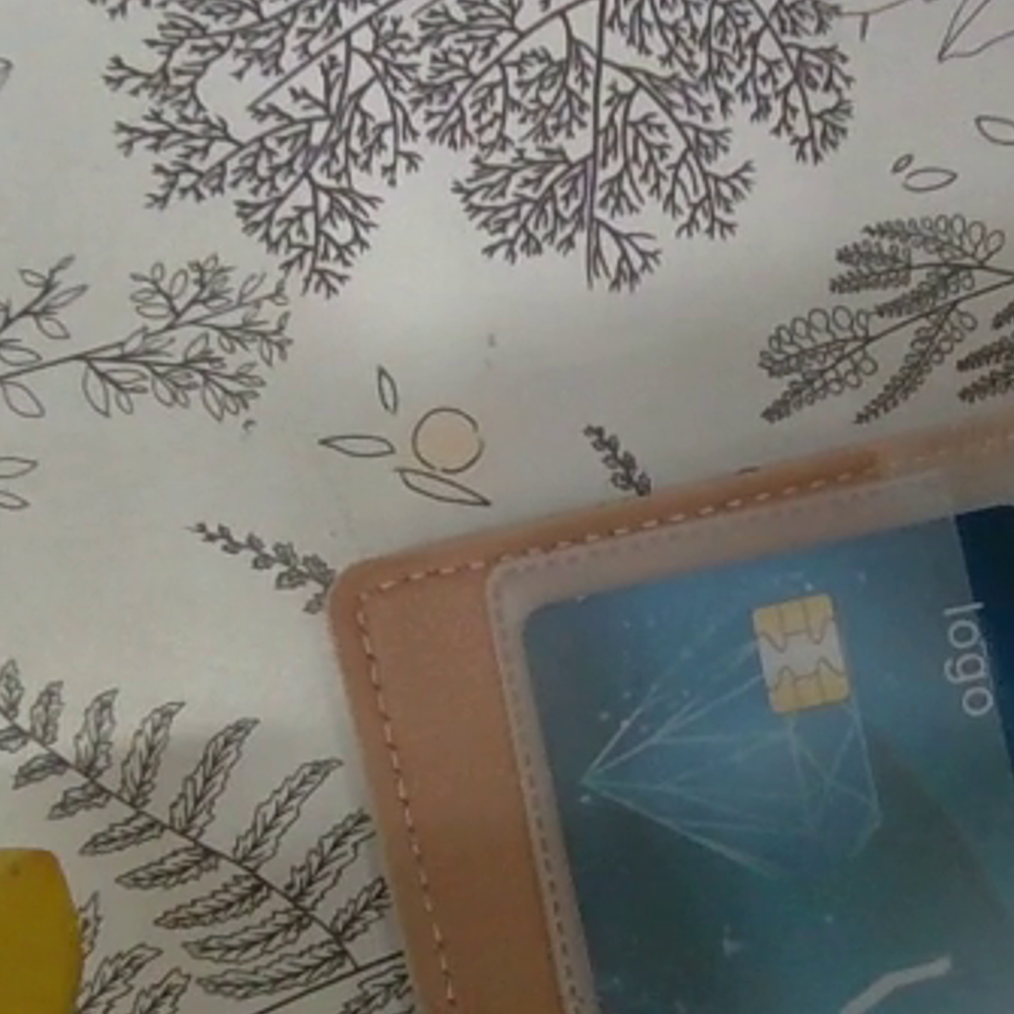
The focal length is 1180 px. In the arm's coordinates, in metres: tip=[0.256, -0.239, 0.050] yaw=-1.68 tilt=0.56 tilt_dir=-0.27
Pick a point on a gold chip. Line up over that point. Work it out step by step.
Gold chip: pixel (797, 655)
Where the gripper would land: (630, 824)
Gap right in the image ≈ 0.018 m
Gap up in the image ≈ 0.017 m
Image right, in the arm's axes = (cos(yaw), sin(yaw)) = (cos(-1.68), sin(-1.68)) = (-0.109, -0.994)
Image up, in the arm's axes = (-sin(yaw), cos(yaw)) = (0.994, -0.109)
Move = gap right × image right + gap up × image up = 0.018 × (-0.109, -0.994) + 0.017 × (0.994, -0.109) = (0.015, -0.020) m
Target = tip + move = (0.256, -0.239) + (0.015, -0.020) = (0.271, -0.259) m
Length of the move = √(0.015² + (-0.020)²) = 0.025 m
Already lined up (within 0.02 m)? 0.025 ≥ 0.02, so no
